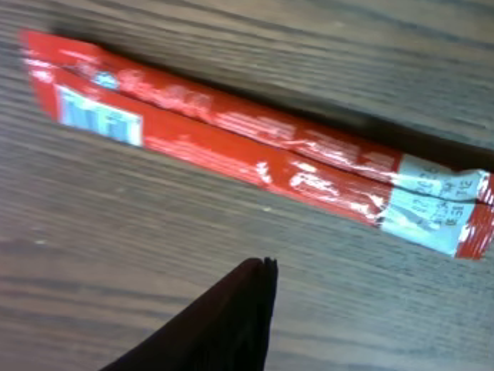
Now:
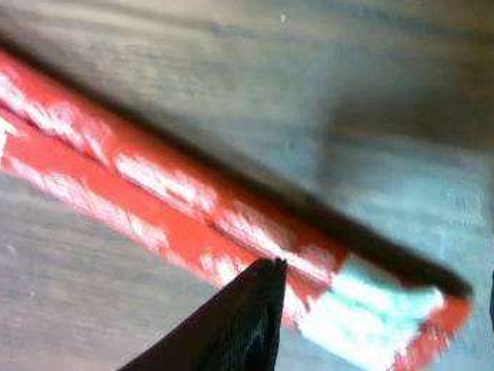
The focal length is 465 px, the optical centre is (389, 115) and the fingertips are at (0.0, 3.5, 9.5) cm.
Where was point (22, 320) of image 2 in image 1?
[121, 247]
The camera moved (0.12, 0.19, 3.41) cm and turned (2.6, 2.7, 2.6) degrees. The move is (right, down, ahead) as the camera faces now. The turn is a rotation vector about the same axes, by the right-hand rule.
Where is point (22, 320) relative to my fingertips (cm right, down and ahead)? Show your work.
Match in image 1: (121, 247)
Lens distortion: small
Corrected for the turn = (121, 247) rotated by (-2.6, -2.7, -2.6) degrees = (94, 287)
Disparity in x = 94 - 22 = 72 px
Pixels from centre = 94 - 389 = -295 px
Depth = (focal length × move right - pixels from centre × move ahead) / disparity = (465 × 0.12 - (-295) × 3.41) / 72 = (55.8 - (-1005.95)) / 72 = 1061.75 / 72 = 14.7 cm
Right of the camera ≈ -11.8 cm
Down from the camera ≈ 6.6 cm
From the fingertips = (right, down, depth) - fingertips = (-11.8, 6.6, 14.7) - (0.0, 3.5, 9.5) = (-11.8, 3.1, 5.2) cm
Would the fingertips close on that exact spot? no
